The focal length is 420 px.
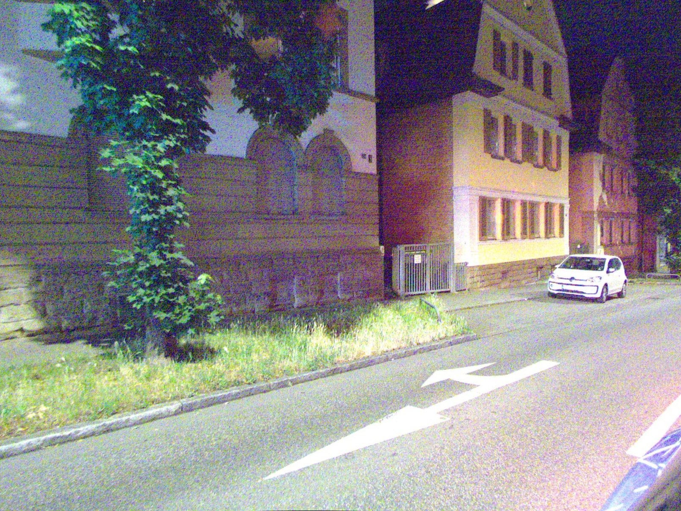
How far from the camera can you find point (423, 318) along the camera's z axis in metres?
8.37

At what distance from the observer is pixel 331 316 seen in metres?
8.24

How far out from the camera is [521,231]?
17789 millimetres

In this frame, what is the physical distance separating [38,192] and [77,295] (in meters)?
1.62

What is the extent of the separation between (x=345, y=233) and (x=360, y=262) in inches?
32.6

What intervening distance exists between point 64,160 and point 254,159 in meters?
3.53

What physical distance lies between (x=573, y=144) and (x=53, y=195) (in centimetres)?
2568

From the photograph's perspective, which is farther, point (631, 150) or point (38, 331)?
point (631, 150)

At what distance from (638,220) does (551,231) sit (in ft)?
48.8

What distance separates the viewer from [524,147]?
58.0 feet

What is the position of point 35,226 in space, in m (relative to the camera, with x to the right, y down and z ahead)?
(-4.62, -0.42, 6.10)

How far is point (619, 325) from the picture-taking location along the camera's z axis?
369 inches

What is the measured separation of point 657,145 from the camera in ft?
77.4

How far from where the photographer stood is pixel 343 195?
35.3ft

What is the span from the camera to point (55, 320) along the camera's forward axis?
629 cm

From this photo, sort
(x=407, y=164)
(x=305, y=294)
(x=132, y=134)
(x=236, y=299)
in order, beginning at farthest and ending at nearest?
(x=407, y=164), (x=305, y=294), (x=236, y=299), (x=132, y=134)

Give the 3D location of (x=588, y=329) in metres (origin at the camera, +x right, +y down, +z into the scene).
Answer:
(4.95, 1.42, 8.85)

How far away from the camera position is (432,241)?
44.1 feet

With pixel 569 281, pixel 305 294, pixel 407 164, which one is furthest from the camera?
pixel 407 164

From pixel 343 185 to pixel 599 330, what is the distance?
20.5ft

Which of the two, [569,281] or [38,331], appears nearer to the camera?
[38,331]

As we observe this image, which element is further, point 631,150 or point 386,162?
point 631,150

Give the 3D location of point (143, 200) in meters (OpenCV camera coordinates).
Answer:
(-2.15, -0.57, 4.46)
